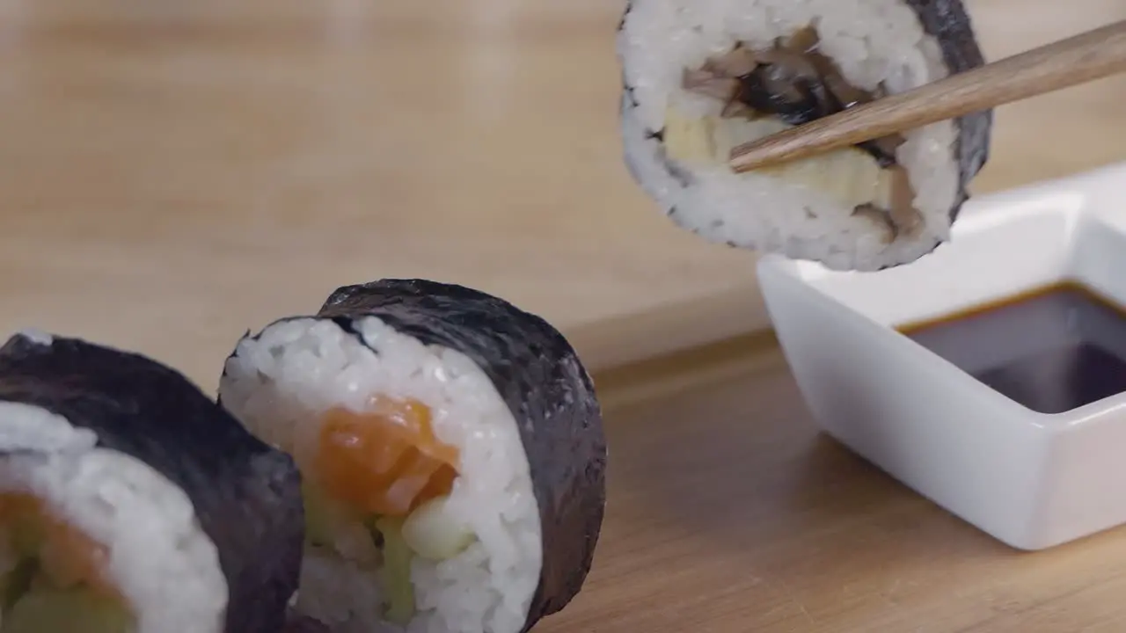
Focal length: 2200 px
Need to know how long the mushroom filling at pixel column 794, row 104 is before moving on.
Answer: 34 mm
i need the depth for the mushroom filling at pixel column 794, row 104
Answer: 268 mm
